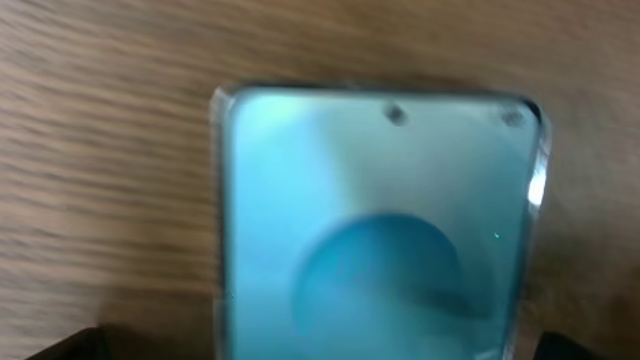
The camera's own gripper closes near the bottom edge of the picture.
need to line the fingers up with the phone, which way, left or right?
right
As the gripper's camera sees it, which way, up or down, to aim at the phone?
up
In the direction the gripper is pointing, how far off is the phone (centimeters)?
1.3cm
